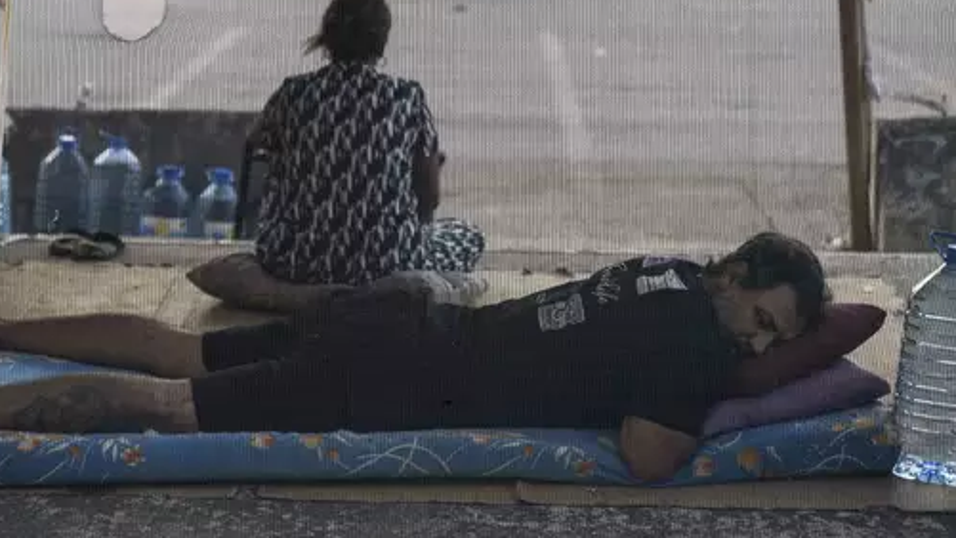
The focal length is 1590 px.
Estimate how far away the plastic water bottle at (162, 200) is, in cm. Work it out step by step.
Opposite edges: (169, 164), (163, 236)
Physical span ≈ 27.4 cm
Apparent span = √((169 - 163)² + (236 - 164)²) = 72 px
Distance = focal length × physical span / apparent span = 1590 × 27.4 / 72 = 605.1 cm
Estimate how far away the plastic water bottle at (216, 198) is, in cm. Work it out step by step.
Opposite edges: (219, 166), (211, 239)
Physical span ≈ 27.2 cm
Apparent span = √((219 - 211)² + (239 - 166)²) = 73 px
Distance = focal length × physical span / apparent span = 1590 × 27.2 / 73 = 592.4 cm
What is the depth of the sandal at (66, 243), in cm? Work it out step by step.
Opposite edges: (48, 247), (90, 247)
Physical span ≈ 14.7 cm
Apparent span = 90 - 48 = 42 px
Distance = focal length × physical span / apparent span = 1590 × 14.7 / 42 = 556.5 cm
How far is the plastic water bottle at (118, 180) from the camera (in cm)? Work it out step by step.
Opposite edges: (116, 136), (114, 235)
Physical span ≈ 36.8 cm
Apparent span = √((116 - 114)² + (235 - 136)²) = 99 px
Distance = focal length × physical span / apparent span = 1590 × 36.8 / 99 = 591.0 cm
